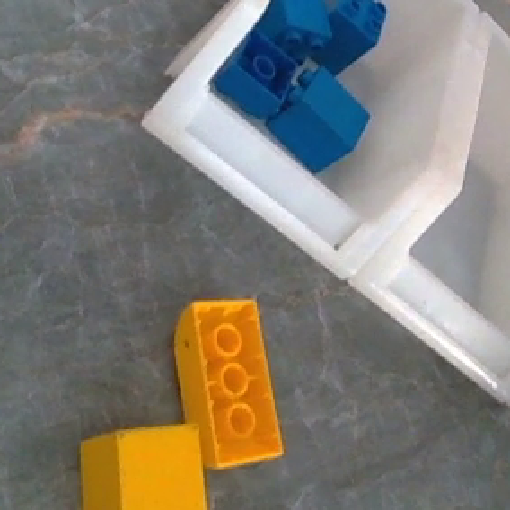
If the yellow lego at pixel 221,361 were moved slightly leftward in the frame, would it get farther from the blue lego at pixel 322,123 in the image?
Yes
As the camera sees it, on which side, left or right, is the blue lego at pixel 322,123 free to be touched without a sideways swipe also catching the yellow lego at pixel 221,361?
Right
